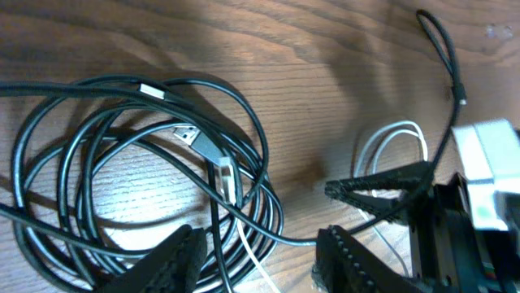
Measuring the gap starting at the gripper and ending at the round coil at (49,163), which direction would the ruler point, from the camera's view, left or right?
left
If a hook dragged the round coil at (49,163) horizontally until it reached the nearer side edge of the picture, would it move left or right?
left
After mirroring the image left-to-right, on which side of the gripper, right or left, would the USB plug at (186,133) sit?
right
